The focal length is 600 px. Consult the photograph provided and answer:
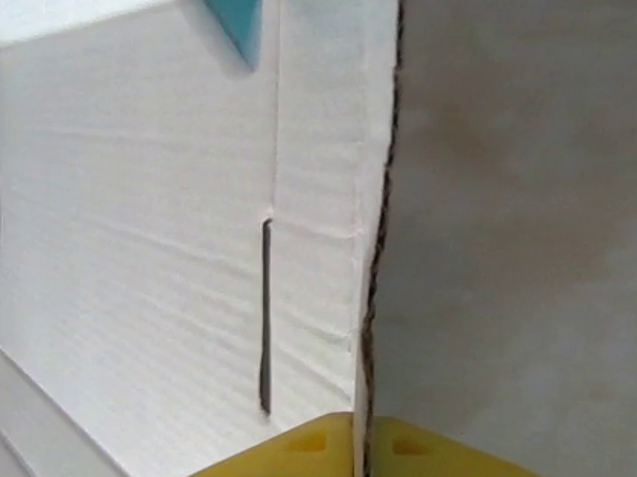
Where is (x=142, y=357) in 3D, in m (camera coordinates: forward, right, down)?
(0.185, -0.053, 0.036)

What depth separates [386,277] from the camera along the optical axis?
0.233 meters

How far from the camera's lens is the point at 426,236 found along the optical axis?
0.231 meters

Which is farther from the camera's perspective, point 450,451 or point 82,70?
point 82,70

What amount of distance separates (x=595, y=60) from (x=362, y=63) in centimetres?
14.5

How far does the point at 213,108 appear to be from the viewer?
153 millimetres

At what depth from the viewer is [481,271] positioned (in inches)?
8.76

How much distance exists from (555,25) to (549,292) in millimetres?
106

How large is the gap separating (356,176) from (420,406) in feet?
0.419

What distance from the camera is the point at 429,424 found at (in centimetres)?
21.9

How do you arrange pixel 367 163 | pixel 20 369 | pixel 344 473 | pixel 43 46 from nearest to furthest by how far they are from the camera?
pixel 344 473 < pixel 367 163 < pixel 43 46 < pixel 20 369

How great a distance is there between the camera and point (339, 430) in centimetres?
8.5

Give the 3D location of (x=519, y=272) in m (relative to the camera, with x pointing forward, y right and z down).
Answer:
(0.218, 0.074, 0.013)

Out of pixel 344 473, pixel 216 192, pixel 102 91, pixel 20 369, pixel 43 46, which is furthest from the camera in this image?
pixel 20 369

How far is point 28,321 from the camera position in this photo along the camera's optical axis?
0.814 ft

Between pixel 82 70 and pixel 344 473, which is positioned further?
pixel 82 70

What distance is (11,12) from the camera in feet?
0.685

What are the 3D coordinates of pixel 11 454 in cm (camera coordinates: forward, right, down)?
(24.5, -12.2, 8.6)

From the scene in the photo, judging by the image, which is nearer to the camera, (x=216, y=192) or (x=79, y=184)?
(x=216, y=192)

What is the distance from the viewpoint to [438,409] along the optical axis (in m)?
0.219

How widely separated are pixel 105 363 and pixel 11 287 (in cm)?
8.4

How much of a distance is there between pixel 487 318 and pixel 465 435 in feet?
0.140

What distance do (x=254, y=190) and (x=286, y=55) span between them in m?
0.032
